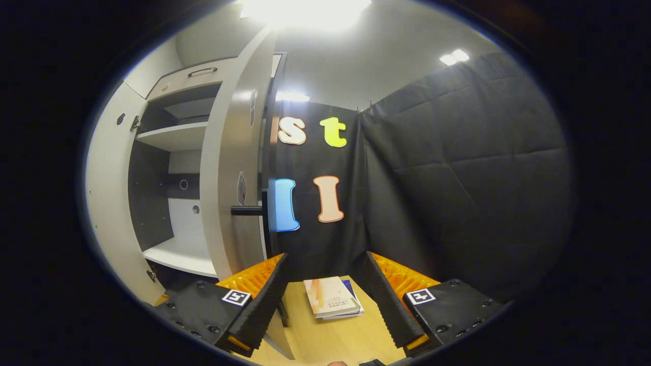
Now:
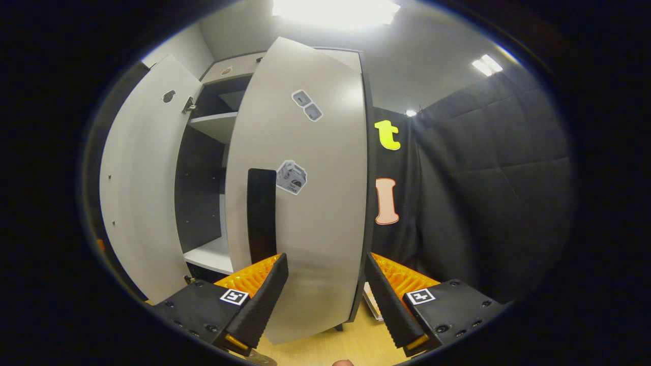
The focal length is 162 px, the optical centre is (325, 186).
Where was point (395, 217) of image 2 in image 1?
[340, 215]
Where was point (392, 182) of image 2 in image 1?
[336, 179]
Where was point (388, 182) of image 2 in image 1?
[330, 180]
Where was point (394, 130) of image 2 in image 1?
[341, 127]
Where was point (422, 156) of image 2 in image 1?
[369, 152]
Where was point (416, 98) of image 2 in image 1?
[368, 94]
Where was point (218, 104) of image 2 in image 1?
[164, 117]
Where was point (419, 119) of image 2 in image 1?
[368, 114]
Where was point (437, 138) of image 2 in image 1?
[384, 133]
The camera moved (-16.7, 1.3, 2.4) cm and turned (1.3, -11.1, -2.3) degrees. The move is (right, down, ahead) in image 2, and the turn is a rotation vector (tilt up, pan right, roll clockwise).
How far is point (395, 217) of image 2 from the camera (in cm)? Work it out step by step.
Same point in image 1: (340, 215)
Lens distortion: too large to triangulate
Depth by eye ≈ 93.9 cm
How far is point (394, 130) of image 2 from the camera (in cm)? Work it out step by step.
Same point in image 1: (341, 127)
Lens distortion: too large to triangulate
Depth by eye ≈ 108.9 cm
